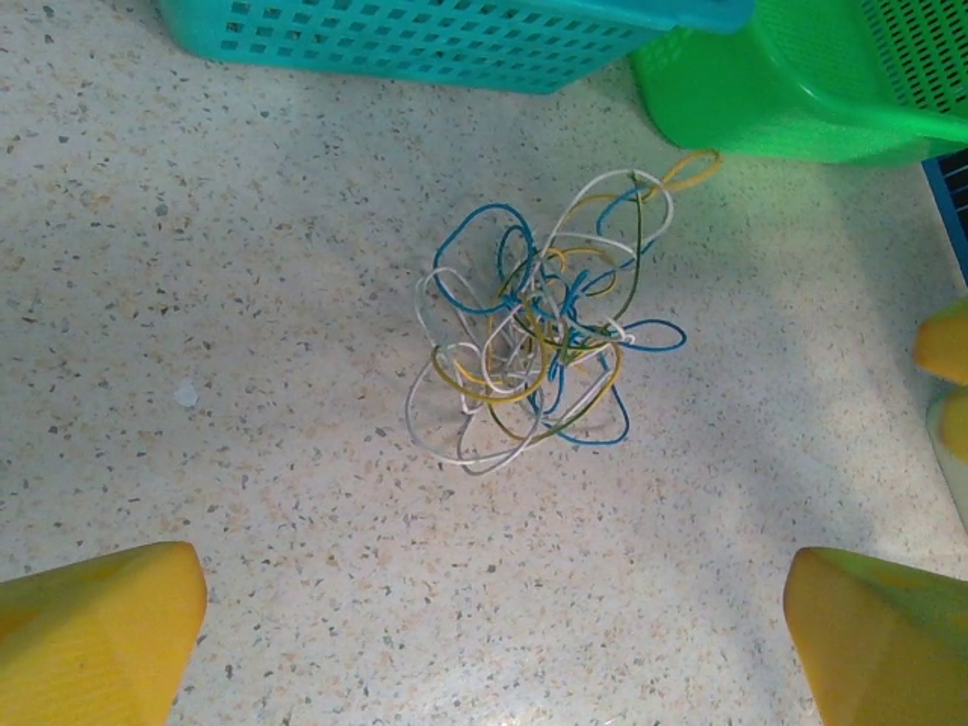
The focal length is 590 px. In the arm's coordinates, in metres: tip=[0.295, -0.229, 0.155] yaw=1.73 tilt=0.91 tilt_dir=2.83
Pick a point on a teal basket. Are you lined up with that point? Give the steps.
Teal basket: pixel (539, 46)
Spot straight below the gripper: (295, 561)
Gap right in the image: about 0.070 m
Gap up in the image: about 0.216 m
Image right, in the arm's axes = (cos(yaw), sin(yaw)) = (cos(1.73), sin(1.73)) = (-0.159, 0.987)
Image up, in the arm's axes = (-sin(yaw), cos(yaw)) = (-0.987, -0.159)
Move = gap right * image right + gap up * image up = 0.070 * (-0.159, 0.987) + 0.216 * (-0.987, -0.159) = (-0.224, 0.035) m
Goal = tip + move = (0.295, -0.229) + (-0.224, 0.035) = (0.071, -0.194) m
Distance to move = sqrt((-0.224)^2 + 0.035^2) = 0.227 m
Lined up (within 0.02 m)? 0.227 >= 0.02, so no
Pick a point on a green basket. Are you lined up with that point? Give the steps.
Green basket: pixel (794, 94)
Spot straight below the gripper: (295, 561)
Gap right in the image: about 0.191 m
Gap up in the image: about 0.212 m
Image right, in the arm's axes = (cos(yaw), sin(yaw)) = (cos(1.73), sin(1.73)) = (-0.159, 0.987)
Image up, in the arm's axes = (-sin(yaw), cos(yaw)) = (-0.987, -0.159)
Move = gap right * image right + gap up * image up = 0.191 * (-0.159, 0.987) + 0.212 * (-0.987, -0.159) = (-0.240, 0.155) m
Goal = tip + move = (0.295, -0.229) + (-0.240, 0.155) = (0.055, -0.074) m
Distance to move = sqrt((-0.240)^2 + 0.155^2) = 0.286 m
Lined up (within 0.02 m)? 0.286 >= 0.02, so no
